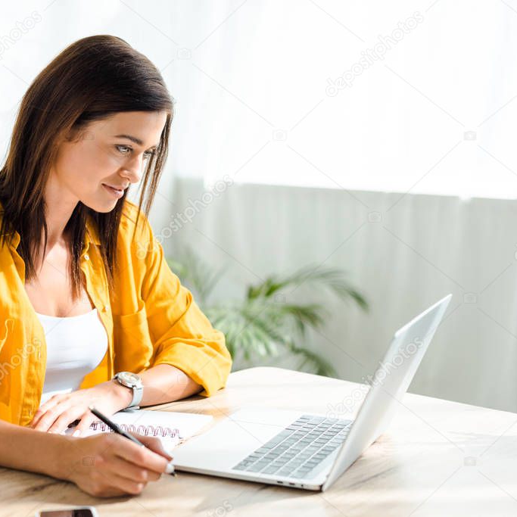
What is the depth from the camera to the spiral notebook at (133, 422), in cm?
138.0
